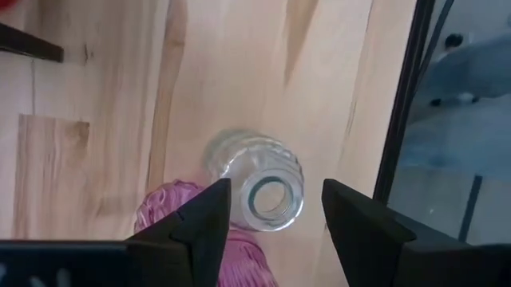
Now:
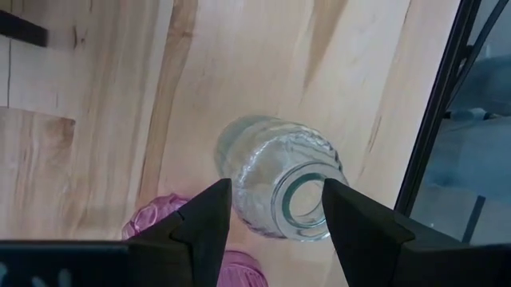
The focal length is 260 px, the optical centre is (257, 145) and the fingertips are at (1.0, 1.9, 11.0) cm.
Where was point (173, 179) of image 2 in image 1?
[176, 169]
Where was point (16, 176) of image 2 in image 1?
[42, 174]
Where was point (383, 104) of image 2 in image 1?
[356, 97]
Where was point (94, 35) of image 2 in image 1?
[101, 49]
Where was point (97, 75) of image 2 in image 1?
[106, 83]
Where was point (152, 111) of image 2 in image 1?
[154, 111]
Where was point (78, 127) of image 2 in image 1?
[92, 129]
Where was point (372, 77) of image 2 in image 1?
[344, 74]
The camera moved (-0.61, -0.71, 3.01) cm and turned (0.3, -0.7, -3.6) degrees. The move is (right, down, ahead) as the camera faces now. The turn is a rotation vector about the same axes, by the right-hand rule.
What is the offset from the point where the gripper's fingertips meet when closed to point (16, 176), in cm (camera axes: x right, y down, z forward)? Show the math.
Match in image 1: (42, 174)
Lens distortion: small
With the camera's turn undone = (42, 174) rotated by (-0.3, 0.7, 3.6) degrees = (46, 162)
Shift in x = 46 - 16 = 30 px
Pixels from centre = 46 - 257 = -211 px
Depth = (focal length * move right - pixels from centre * move ahead) / shift = (260 * (-0.61) - (-211) * 3.01) / 30 = (-158.6 - (-635.11)) / 30 = 476.51 / 30 = 15.9 cm
Right of the camera ~ -15.0 cm
Down from the camera ~ 1.9 cm
Offset = (right, down, depth) - fingertips = (-15.0, 1.9, 15.9) - (1.0, 1.9, 11.0) = (-16.0, 0.0, 4.9) cm
If I closed now, would that point be between the fingertips? no
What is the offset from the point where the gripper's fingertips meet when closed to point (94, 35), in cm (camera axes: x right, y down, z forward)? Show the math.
Match in image 1: (101, 49)
Lens distortion: small
With the camera's turn undone = (101, 49) rotated by (-0.3, 0.7, 3.6) degrees = (112, 42)
Shift in x = 112 - 94 = 18 px
Pixels from centre = 112 - 257 = -145 px
Depth = (focal length * move right - pixels from centre * move ahead) / shift = (260 * (-0.61) - (-145) * 3.01) / 18 = (-158.6 - (-436.45)) / 18 = 277.85 / 18 = 15.4 cm
Right of the camera ~ -9.8 cm
Down from the camera ~ -6.7 cm
Offset = (right, down, depth) - fingertips = (-9.8, -6.7, 15.4) - (1.0, 1.9, 11.0) = (-10.8, -8.6, 4.4) cm
If I closed now, would that point be between the fingertips? no
